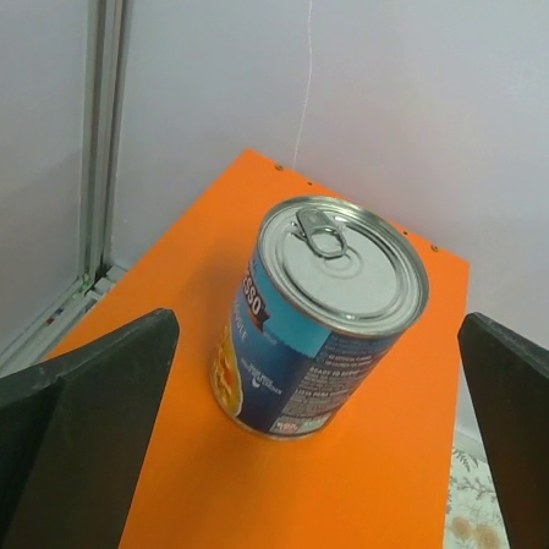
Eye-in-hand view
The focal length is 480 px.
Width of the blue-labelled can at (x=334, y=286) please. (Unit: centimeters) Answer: 7.5 cm
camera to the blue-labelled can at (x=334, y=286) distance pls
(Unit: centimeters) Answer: 21.0 cm
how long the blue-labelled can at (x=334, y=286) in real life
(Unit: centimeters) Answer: 13.2 cm
